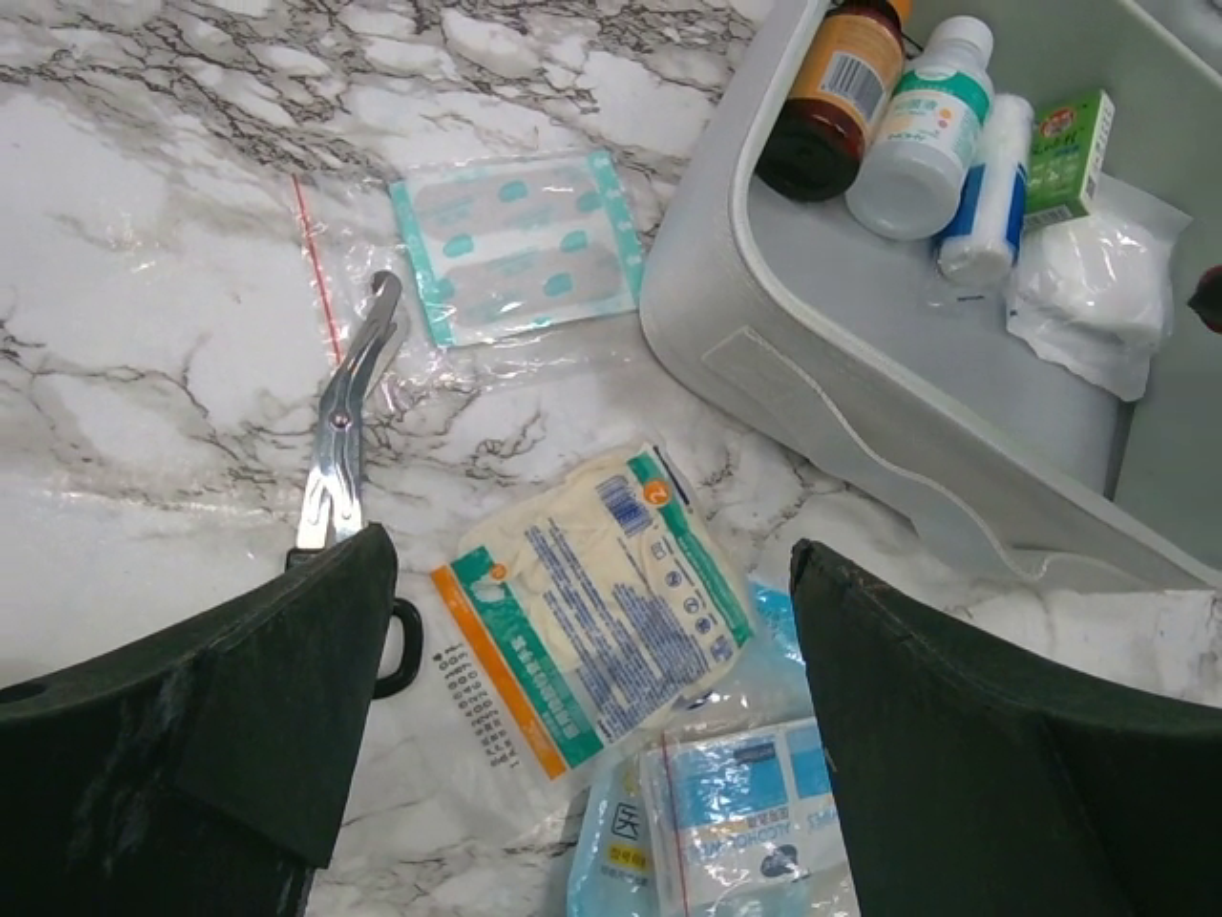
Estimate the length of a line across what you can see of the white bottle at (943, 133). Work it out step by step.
True span ≈ 3.8 cm
Edges: (889, 108), (974, 148)
Span in pixels = √((974 − 889)² + (148 − 108)²) = 94 px
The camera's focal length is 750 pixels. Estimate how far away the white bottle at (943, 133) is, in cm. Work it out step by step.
Depth = focal length × true span ÷ span in pixels = 750 × 3.8 ÷ 94 = 30.3 cm
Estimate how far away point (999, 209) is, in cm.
31.7
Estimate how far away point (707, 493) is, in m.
0.29
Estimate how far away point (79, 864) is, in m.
0.07
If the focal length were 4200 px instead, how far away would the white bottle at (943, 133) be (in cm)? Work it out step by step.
Depth = focal length × true span ÷ span in pixels = 4200 × 3.8 ÷ 94 = 169.8 cm
